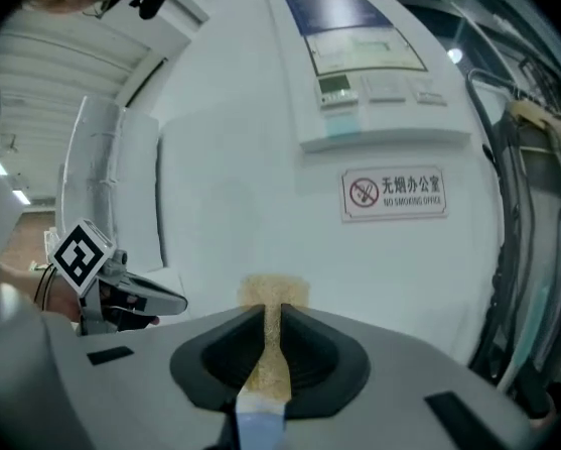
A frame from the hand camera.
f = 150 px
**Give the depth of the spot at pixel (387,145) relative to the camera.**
roughly 28.5 cm

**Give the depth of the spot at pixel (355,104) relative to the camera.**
roughly 26.1 cm

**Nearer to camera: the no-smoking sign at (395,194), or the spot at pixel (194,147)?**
the no-smoking sign at (395,194)

